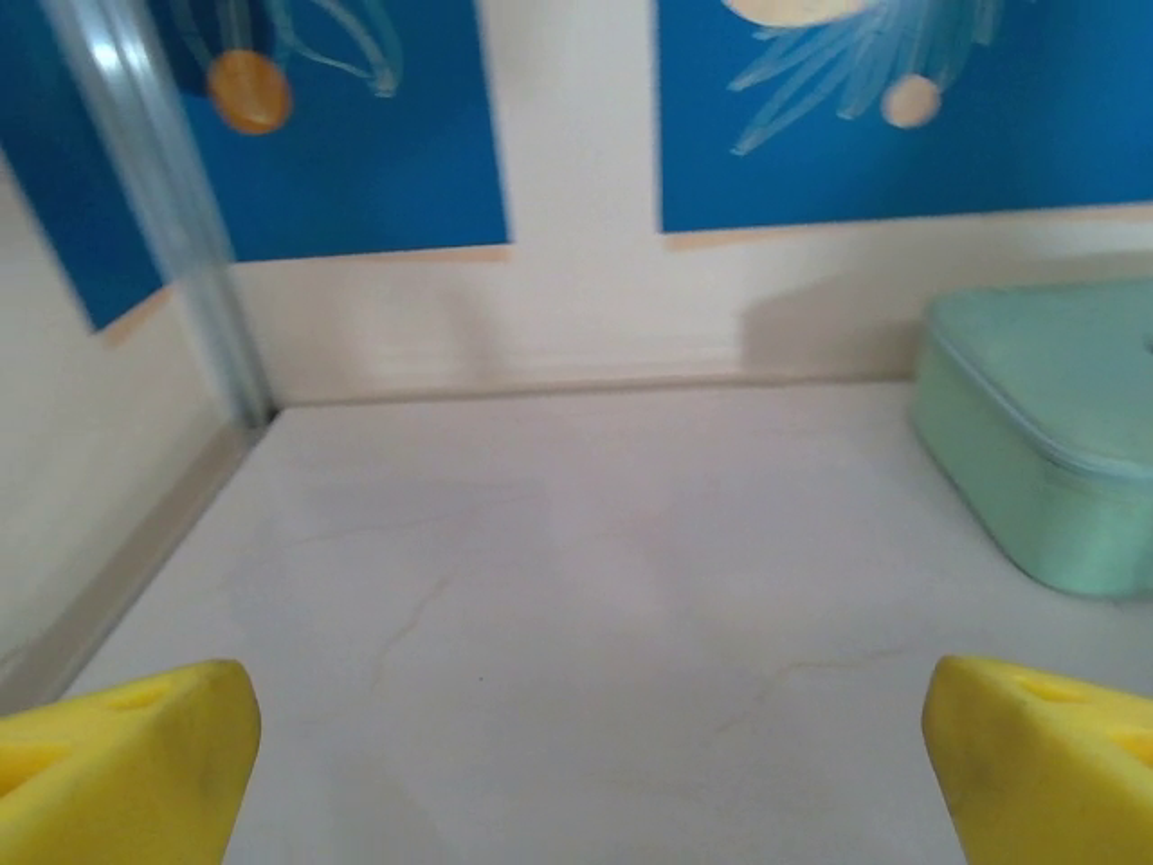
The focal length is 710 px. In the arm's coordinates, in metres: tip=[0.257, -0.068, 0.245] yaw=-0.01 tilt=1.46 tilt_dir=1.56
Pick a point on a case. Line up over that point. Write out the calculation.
Case: at (1045, 433)
Going straight down, the gripper lands: below the image
Gap right in the image ≈ 0.243 m
Gap up in the image ≈ 0.263 m
Image right, in the arm's axes = (cos(yaw), sin(yaw)) = (cos(-0.01), sin(-0.01)) = (1.000, -0.010)
Image up, in the arm's axes = (-sin(yaw), cos(yaw)) = (0.010, 1.000)
Move = gap right × image right + gap up × image up = 0.243 × (1.000, -0.010) + 0.263 × (0.010, 1.000) = (0.246, 0.261) m
Target = tip + move = (0.257, -0.068) + (0.246, 0.261) = (0.503, 0.193) m
Length of the move = √(0.246² + 0.261²) = 0.359 m
Lined up to begin with (within 0.02 m)? 0.359 ≥ 0.02, so no
